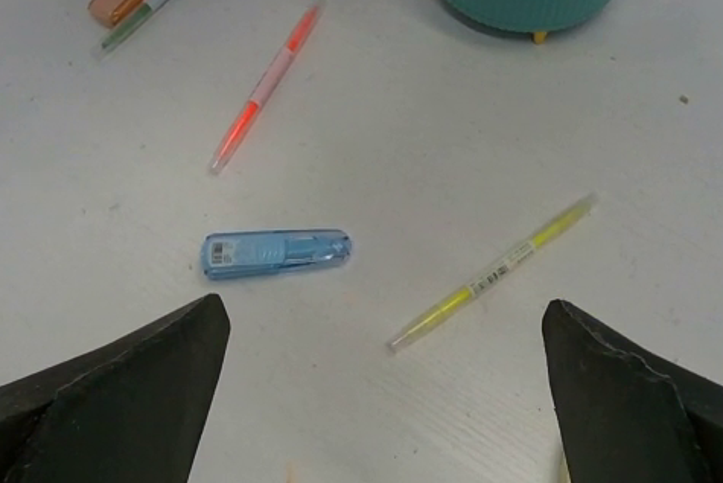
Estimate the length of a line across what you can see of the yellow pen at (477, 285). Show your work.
Physical size ≈ 15.8 cm
Edges: (390, 349), (596, 198)
Size in the image = √((596 - 390)² + (349 - 198)²) = 255 px
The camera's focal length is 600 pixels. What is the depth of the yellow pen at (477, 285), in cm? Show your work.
Depth = focal length × physical size / size in the image = 600 × 15.8 / 255 = 37.2 cm
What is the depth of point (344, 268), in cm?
35.0
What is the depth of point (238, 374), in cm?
32.6
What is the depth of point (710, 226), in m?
0.361
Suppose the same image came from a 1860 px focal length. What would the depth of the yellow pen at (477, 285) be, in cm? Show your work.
Depth = focal length × physical size / size in the image = 1860 × 15.8 / 255 = 115.2 cm
